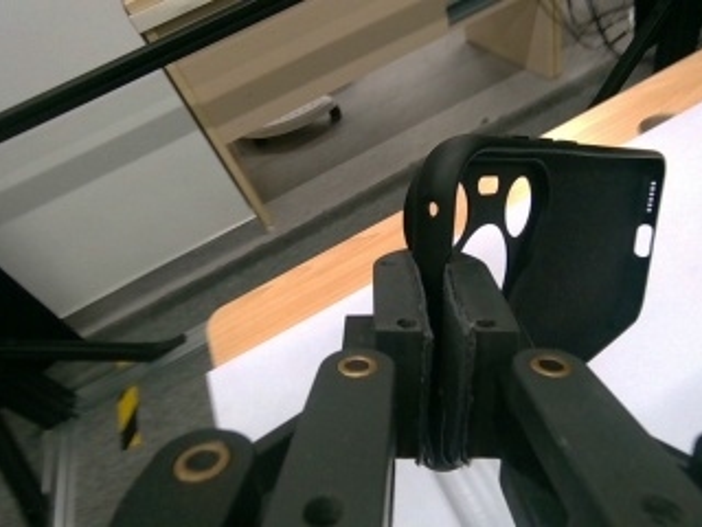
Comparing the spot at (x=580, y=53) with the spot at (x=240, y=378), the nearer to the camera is the spot at (x=240, y=378).
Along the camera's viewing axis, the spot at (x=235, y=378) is 0.44m out.
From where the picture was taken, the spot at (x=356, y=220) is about 1.51m away.
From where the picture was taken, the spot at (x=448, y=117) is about 1.70m away.
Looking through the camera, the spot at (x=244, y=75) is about 1.30m away.
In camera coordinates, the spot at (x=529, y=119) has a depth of 1.54m.
